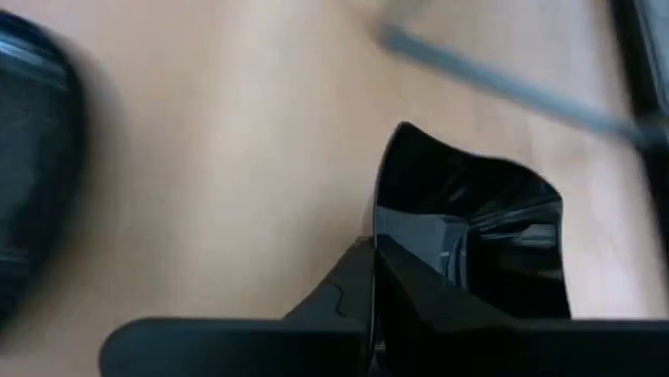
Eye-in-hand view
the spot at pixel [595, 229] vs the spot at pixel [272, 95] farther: the spot at pixel [595, 229]
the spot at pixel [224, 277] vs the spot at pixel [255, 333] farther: the spot at pixel [224, 277]
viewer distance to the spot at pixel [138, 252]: 117 mm
